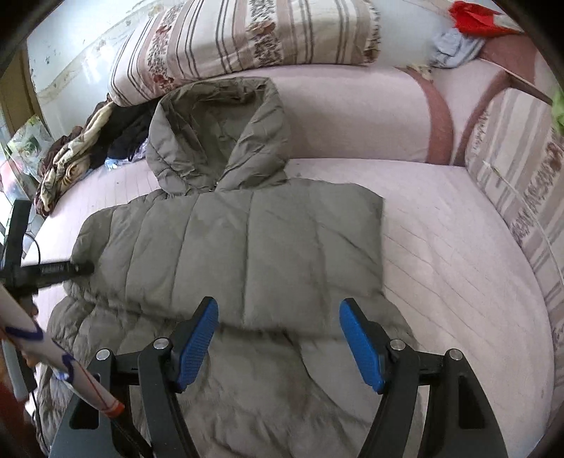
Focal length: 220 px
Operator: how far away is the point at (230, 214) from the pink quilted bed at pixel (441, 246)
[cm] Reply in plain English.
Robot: My estimate is 31 centimeters.
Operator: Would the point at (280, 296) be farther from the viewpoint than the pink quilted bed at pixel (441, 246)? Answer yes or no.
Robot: No.
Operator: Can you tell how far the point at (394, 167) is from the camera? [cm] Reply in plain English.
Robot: Looks like 42 centimeters.
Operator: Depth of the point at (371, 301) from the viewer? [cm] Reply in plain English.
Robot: Maybe 18 centimeters.
